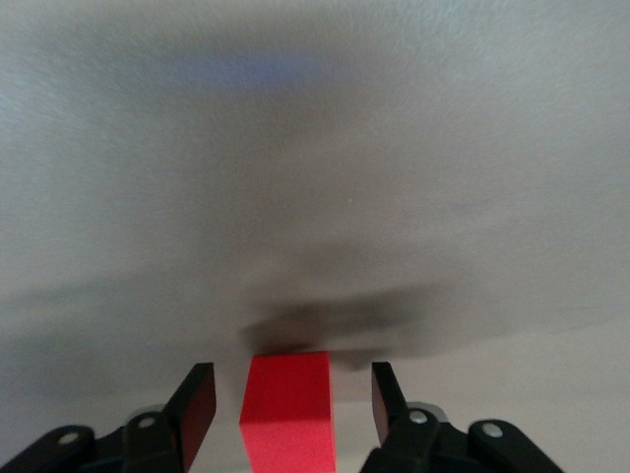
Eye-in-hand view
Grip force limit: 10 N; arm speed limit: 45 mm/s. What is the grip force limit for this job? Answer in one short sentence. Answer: The grip force limit is 10 N.
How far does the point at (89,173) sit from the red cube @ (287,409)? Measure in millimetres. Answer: 112 millimetres
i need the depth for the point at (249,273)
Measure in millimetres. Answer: 148 millimetres
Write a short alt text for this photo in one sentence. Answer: A block sits between the two open fingers of a gripper above a shiny surface.
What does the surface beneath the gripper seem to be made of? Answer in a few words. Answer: Smooth metal or glossy plastic
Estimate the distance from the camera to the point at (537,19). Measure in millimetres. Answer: 106 millimetres
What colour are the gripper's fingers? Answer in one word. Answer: Black
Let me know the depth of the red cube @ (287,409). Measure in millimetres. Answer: 146 millimetres
